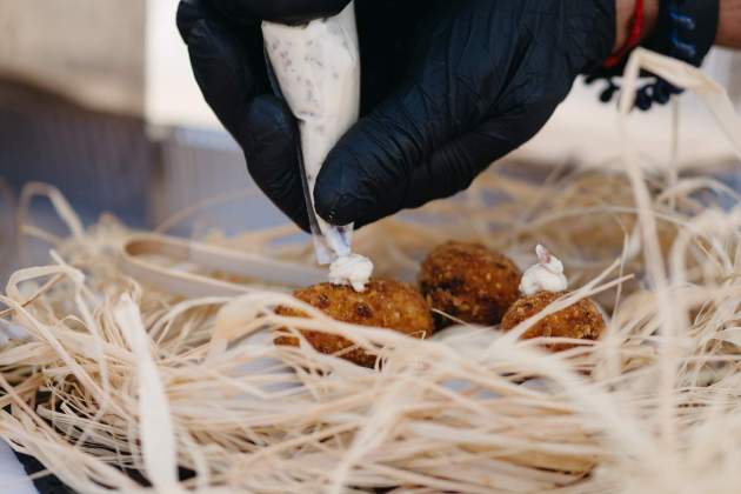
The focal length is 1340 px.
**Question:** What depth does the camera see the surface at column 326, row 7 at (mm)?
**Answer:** 453

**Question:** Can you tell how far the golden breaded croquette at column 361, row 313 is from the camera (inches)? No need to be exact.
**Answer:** 18

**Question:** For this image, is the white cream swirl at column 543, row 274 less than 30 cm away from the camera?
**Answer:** No.

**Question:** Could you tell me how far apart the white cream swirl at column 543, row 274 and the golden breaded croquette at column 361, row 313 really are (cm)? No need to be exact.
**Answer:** 7

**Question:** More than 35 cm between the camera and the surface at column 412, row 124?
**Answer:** Yes.

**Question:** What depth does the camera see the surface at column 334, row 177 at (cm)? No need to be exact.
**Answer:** 47

